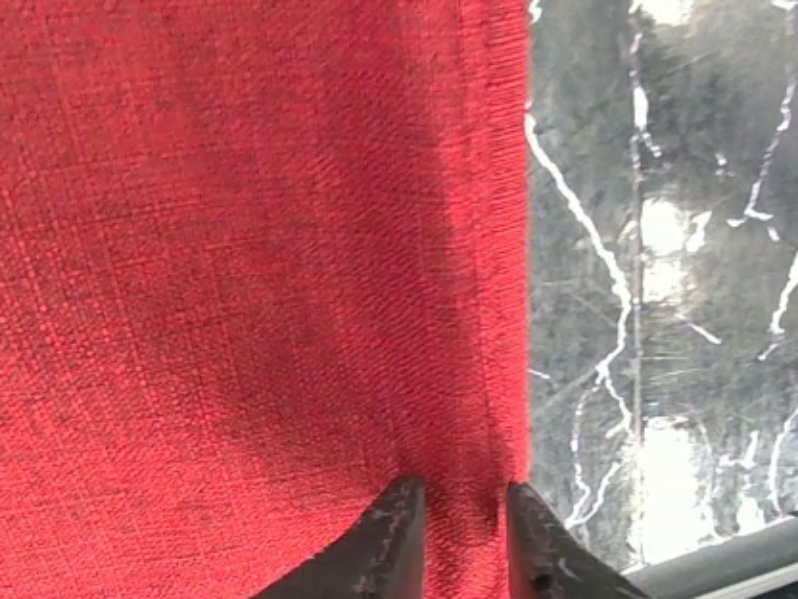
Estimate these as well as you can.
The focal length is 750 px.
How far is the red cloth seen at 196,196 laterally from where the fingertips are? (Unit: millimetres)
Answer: For the red cloth seen at 196,196: 44 mm left.
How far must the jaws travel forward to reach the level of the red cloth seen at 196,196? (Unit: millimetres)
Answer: I'd say 21 mm.
